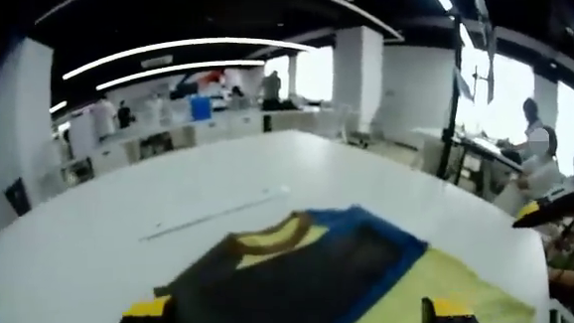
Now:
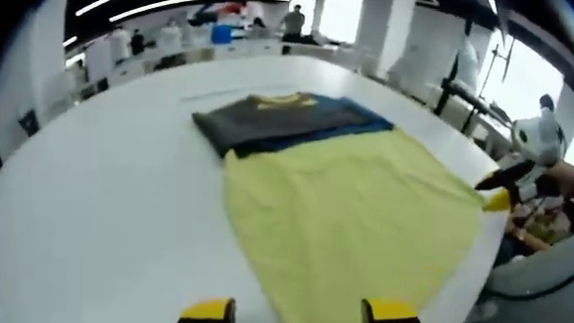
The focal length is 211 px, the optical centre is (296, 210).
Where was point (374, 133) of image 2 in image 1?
[406, 275]
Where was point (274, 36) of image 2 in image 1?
[253, 104]
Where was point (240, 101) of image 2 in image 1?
[217, 253]
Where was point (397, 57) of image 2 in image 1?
[376, 106]
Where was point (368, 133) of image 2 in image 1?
[400, 281]
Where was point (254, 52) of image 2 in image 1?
[234, 129]
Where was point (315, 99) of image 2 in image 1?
[318, 226]
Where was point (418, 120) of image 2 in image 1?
[439, 209]
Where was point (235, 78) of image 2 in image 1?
[211, 187]
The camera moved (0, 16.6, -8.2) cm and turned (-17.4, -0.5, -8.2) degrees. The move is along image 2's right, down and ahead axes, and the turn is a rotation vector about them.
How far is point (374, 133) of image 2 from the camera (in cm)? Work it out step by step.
Match in image 1: (406, 275)
Lens distortion: too large to triangulate
Estimated depth ~ 33.6 cm
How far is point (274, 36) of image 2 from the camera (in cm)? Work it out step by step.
Match in image 1: (253, 104)
Lens distortion: too large to triangulate
Estimated depth ~ 308.1 cm
